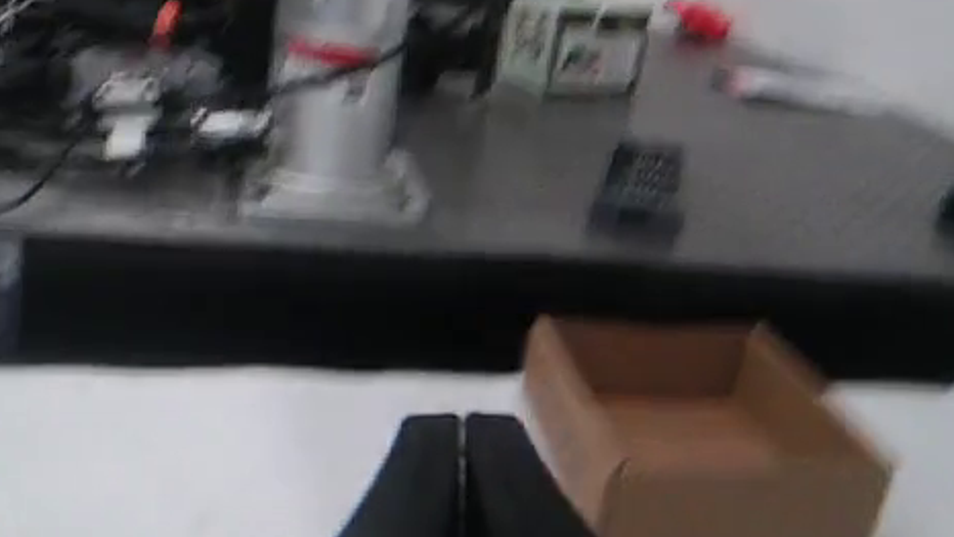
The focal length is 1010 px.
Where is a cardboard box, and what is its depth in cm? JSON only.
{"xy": [776, 468], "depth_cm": 47.8}
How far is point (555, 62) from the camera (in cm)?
114.8
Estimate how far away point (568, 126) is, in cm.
102.7
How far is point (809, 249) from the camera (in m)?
0.755
